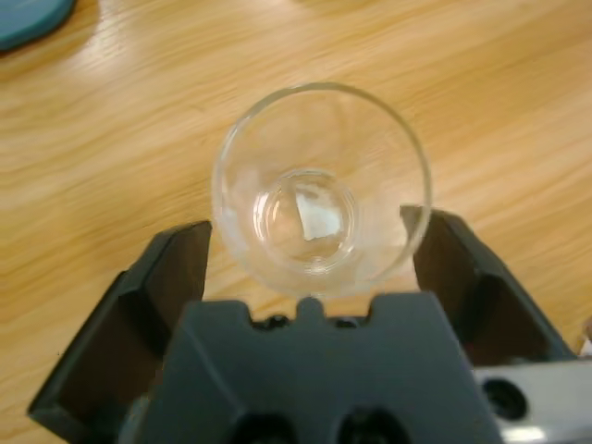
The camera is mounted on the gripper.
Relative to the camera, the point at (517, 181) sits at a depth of 182 mm.
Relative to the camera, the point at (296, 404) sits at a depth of 41 mm.
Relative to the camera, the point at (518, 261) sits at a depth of 180 mm.
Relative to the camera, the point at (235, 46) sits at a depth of 176 mm.
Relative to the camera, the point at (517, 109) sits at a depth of 185 mm.
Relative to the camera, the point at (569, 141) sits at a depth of 186 mm.
